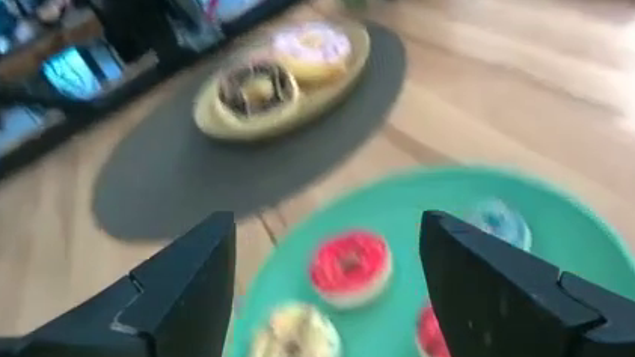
Q: Find which of the beige plate at (319, 98) and the teal plate at (576, 241) is closer to the robot's fingertips.
A: The teal plate.
